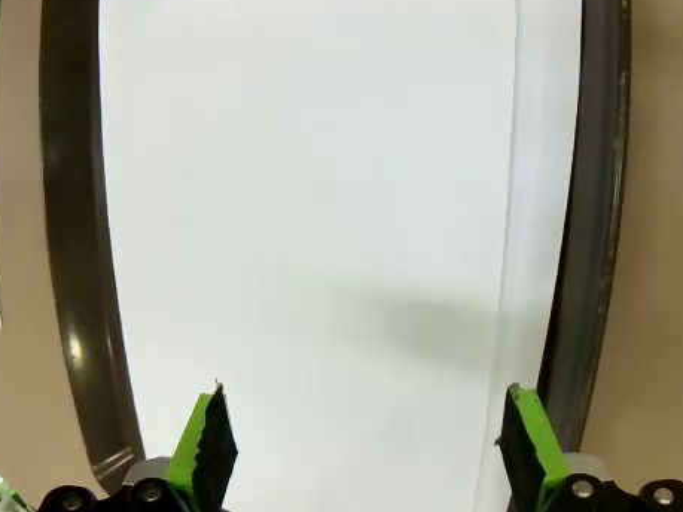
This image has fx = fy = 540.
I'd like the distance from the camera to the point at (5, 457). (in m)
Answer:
The camera is 0.50 meters from the point at (5, 457).
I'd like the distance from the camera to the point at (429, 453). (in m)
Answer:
The camera is 0.21 meters from the point at (429, 453).
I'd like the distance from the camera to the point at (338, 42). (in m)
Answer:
The camera is 0.19 meters from the point at (338, 42).
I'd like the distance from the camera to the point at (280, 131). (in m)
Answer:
The camera is 0.21 meters from the point at (280, 131).
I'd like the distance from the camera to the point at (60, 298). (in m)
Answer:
The camera is 0.29 meters from the point at (60, 298).
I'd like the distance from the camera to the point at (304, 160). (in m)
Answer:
The camera is 0.21 meters from the point at (304, 160).
